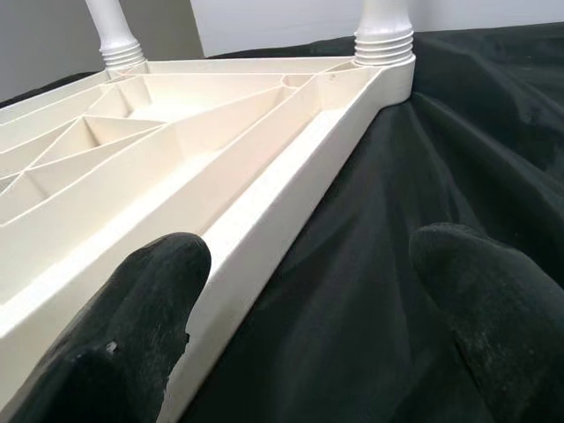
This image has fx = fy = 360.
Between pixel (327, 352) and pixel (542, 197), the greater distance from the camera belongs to pixel (542, 197).
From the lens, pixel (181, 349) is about 0.079 meters away.
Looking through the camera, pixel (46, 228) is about 0.170 meters away.
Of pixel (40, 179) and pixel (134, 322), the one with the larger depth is pixel (40, 179).
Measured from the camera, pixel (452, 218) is 0.168 meters away.
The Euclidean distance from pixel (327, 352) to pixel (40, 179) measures 0.191 meters.
